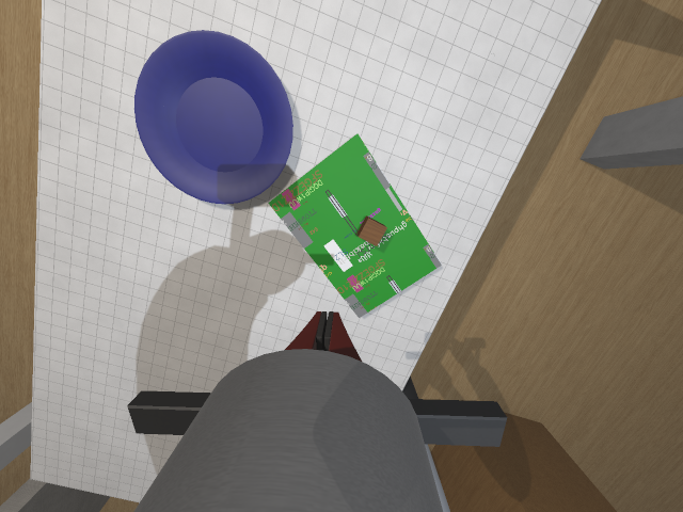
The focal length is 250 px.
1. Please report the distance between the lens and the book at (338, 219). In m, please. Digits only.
0.367
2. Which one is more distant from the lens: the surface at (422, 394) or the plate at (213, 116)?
surface at (422, 394)
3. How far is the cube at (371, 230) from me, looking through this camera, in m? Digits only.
0.342
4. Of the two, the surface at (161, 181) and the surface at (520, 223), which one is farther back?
surface at (520, 223)
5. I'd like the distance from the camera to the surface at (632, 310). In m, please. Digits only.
1.403
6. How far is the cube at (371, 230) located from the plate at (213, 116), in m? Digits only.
0.267
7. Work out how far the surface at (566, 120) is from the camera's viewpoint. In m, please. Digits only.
1.138
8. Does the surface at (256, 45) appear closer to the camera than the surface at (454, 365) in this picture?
yep
